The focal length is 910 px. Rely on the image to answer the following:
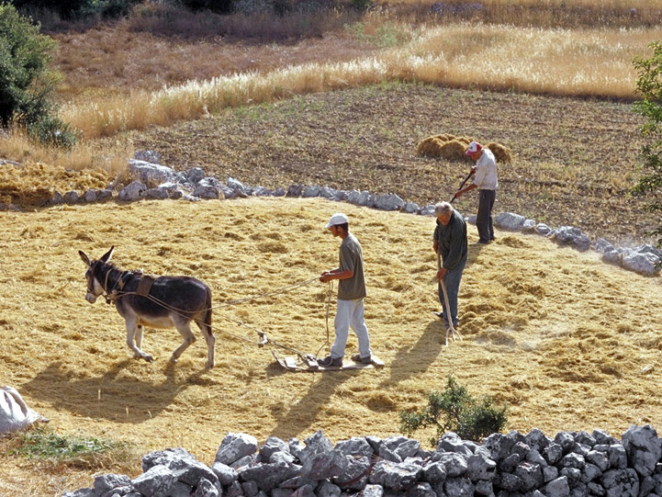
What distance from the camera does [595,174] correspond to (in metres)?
22.3

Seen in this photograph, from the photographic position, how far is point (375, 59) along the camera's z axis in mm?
36595

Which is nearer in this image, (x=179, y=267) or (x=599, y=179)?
(x=179, y=267)

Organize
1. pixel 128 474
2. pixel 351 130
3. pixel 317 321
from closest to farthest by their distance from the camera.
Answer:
pixel 128 474
pixel 317 321
pixel 351 130

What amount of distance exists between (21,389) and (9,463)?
7.77 feet

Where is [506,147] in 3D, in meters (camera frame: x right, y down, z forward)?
(4.74, -2.73, 24.67)

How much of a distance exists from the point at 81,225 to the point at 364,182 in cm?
698

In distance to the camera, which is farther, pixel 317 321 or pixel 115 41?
pixel 115 41

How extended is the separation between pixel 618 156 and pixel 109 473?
18.9 m

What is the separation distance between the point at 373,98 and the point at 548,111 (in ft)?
19.2

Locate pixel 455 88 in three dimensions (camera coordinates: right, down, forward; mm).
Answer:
(4552, -5825, 33232)

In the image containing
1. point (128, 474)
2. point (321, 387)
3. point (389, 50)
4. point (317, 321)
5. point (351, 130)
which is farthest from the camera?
point (389, 50)

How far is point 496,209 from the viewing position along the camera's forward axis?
1956cm

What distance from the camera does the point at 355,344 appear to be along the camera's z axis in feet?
44.5

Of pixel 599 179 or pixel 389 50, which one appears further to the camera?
pixel 389 50

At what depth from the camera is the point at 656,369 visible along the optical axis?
41.1 feet

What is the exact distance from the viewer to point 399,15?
162 feet

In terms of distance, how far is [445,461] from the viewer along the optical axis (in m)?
8.40

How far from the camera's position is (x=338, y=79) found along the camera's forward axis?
3332cm

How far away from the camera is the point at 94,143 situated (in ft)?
76.8

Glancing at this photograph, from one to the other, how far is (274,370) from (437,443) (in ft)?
12.3

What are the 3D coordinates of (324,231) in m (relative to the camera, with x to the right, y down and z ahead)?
(-0.12, -0.34, 17.50)

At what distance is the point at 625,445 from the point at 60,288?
932cm
